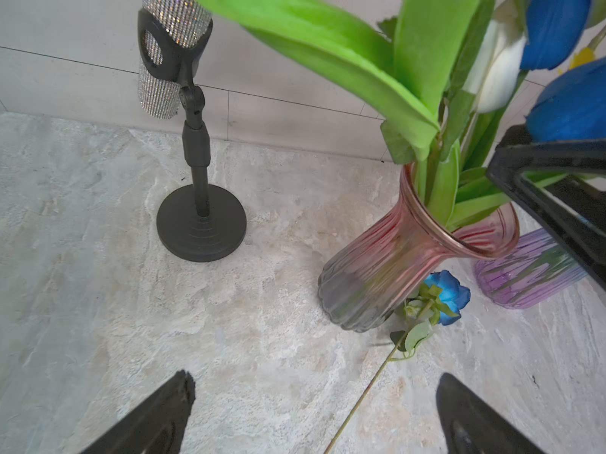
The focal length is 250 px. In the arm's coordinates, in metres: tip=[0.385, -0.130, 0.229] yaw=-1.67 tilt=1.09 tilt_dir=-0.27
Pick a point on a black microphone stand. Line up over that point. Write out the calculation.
Black microphone stand: at (200, 220)
Going straight down, the gripper lands at: (253, 406)
Gap right in the image ~ -0.097 m
Gap up in the image ~ 0.193 m
Image right, in the arm's axes = (cos(yaw), sin(yaw)) = (cos(-1.67), sin(-1.67)) = (-0.099, -0.995)
Image up, in the arm's axes = (-sin(yaw), cos(yaw)) = (0.995, -0.099)
Move = gap right * image right + gap up * image up = -0.097 * (-0.099, -0.995) + 0.193 * (0.995, -0.099) = (0.202, 0.077) m
Target = tip + move = (0.385, -0.130) + (0.202, 0.077) = (0.587, -0.053) m
Length of the move = sqrt(0.202**2 + 0.077**2) = 0.216 m
Lined up already (within 0.02 m)? 0.216 >= 0.02, so no
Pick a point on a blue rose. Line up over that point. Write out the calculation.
Blue rose: at (447, 295)
Going straight down, the gripper lands at: (253, 406)
Gap right in the image ~ 0.244 m
Gap up in the image ~ 0.120 m
Image right, in the arm's axes = (cos(yaw), sin(yaw)) = (cos(-1.67), sin(-1.67)) = (-0.099, -0.995)
Image up, in the arm's axes = (-sin(yaw), cos(yaw)) = (0.995, -0.099)
Move = gap right * image right + gap up * image up = 0.244 * (-0.099, -0.995) + 0.120 * (0.995, -0.099) = (0.095, -0.255) m
Target = tip + move = (0.385, -0.130) + (0.095, -0.255) = (0.480, -0.385) m
Length of the move = sqrt(0.095**2 + (-0.255)**2) = 0.272 m
Lined up already (within 0.02 m)? 0.272 >= 0.02, so no
